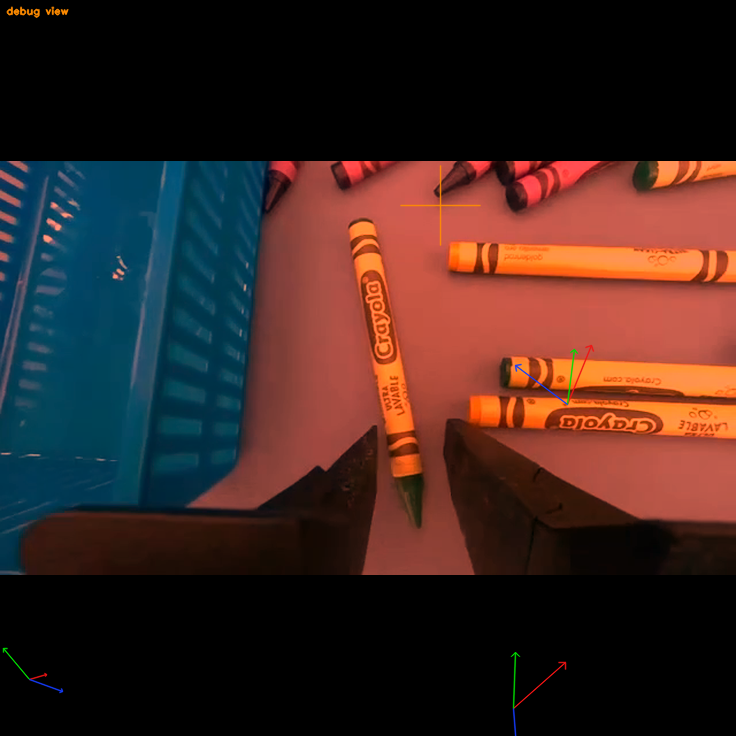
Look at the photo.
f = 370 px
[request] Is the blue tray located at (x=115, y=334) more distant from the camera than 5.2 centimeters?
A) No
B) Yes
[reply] B) Yes
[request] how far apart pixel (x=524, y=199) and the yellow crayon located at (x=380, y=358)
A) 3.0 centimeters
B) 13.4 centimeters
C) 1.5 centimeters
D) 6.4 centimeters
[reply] D) 6.4 centimeters
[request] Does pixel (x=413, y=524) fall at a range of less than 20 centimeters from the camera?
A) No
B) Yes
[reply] B) Yes
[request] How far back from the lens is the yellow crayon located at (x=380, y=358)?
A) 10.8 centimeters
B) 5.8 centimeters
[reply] A) 10.8 centimeters
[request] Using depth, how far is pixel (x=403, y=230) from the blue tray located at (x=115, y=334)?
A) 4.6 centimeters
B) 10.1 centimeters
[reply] B) 10.1 centimeters
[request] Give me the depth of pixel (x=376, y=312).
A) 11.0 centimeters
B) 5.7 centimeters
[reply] A) 11.0 centimeters
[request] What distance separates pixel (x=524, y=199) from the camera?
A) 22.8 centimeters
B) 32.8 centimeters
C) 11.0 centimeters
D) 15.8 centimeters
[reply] C) 11.0 centimeters
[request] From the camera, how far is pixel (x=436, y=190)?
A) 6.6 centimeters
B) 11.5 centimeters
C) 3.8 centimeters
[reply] B) 11.5 centimeters
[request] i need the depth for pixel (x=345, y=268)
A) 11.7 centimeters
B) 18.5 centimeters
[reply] A) 11.7 centimeters
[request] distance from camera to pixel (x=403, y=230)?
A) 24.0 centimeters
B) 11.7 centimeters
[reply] B) 11.7 centimeters
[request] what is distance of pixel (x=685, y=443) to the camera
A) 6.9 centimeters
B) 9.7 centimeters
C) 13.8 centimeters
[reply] B) 9.7 centimeters
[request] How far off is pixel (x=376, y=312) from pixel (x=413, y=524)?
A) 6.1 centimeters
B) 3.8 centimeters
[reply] A) 6.1 centimeters
